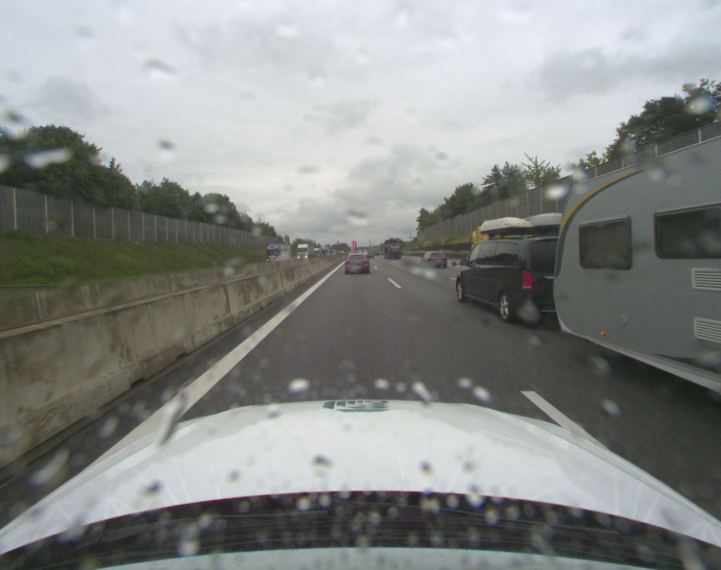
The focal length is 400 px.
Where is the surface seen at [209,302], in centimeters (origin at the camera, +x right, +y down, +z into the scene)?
(-275, 29, 719)

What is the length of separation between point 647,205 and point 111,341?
19.1 feet

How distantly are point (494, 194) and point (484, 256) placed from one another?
7350cm

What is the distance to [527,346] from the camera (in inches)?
254

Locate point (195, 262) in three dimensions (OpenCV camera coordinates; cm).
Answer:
(-2761, -382, 6553)

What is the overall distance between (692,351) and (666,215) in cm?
124

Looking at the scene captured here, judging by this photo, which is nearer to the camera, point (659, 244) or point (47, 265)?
point (659, 244)

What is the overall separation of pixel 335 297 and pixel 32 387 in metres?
10.4

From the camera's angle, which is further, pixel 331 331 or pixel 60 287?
pixel 60 287

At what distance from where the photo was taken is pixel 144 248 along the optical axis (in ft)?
189

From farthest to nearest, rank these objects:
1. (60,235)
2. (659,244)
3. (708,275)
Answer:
1. (60,235)
2. (659,244)
3. (708,275)

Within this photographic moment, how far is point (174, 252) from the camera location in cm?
6442

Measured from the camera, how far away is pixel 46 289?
28.2 ft

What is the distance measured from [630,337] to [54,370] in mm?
5676

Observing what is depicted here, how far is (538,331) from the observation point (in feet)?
23.1

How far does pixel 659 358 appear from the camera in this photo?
4111 mm

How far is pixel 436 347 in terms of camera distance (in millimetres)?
6482

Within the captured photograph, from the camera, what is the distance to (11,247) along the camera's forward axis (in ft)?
115

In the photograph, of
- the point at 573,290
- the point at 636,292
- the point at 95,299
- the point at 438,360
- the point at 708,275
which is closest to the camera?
the point at 708,275

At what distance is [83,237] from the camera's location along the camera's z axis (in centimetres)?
4790

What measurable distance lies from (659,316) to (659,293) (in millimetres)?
227

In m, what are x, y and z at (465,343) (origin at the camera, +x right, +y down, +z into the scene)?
(1.70, 0.92, 6.62)

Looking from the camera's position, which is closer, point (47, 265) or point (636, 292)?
point (636, 292)
